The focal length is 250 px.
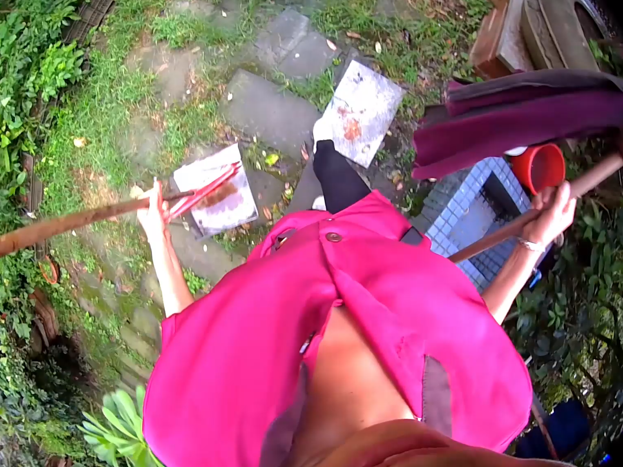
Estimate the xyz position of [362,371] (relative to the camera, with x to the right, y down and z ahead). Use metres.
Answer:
(0.037, 0.096, 0.153)

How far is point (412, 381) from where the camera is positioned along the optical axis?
13.6 centimetres

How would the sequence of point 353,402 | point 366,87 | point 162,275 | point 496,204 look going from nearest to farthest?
point 353,402
point 162,275
point 366,87
point 496,204

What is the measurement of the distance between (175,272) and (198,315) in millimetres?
241

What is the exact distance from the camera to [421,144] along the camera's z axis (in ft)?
0.935

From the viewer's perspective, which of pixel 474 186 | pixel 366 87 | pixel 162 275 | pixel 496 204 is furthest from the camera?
pixel 496 204

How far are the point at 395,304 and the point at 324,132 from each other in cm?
108.8

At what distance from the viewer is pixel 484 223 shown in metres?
1.281

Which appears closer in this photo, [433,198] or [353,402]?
[353,402]

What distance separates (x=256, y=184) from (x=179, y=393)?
1.247 meters

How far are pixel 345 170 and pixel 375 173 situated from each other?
0.669 m

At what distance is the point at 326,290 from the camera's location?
19.5 cm

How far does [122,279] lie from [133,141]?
3.780 feet

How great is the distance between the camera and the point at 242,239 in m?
1.388

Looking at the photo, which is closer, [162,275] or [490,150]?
[490,150]

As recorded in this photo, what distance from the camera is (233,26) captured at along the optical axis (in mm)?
941

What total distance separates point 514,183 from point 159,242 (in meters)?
1.480

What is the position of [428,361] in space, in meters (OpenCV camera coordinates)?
(0.086, 0.091, 0.149)

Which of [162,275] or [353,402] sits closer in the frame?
[353,402]

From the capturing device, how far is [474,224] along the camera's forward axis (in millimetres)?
1300

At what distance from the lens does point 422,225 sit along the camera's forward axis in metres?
1.107

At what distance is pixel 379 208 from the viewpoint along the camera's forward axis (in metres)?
0.493

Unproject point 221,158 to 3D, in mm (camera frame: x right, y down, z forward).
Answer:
(-351, -297, 915)
